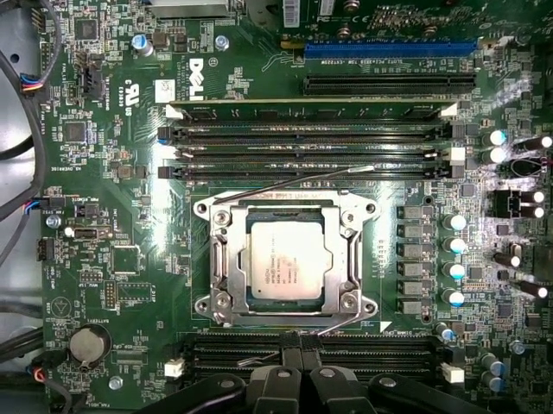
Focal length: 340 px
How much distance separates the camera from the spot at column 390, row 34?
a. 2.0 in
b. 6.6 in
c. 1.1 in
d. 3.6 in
b. 6.6 in
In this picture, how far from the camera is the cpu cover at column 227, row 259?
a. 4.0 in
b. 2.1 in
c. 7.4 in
c. 7.4 in
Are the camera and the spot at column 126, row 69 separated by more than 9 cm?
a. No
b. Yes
b. Yes
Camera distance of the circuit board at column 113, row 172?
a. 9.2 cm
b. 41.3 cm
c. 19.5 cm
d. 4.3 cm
c. 19.5 cm
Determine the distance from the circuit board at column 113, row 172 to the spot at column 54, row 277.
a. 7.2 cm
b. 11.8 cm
a. 7.2 cm
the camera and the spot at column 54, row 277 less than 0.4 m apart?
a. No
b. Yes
b. Yes
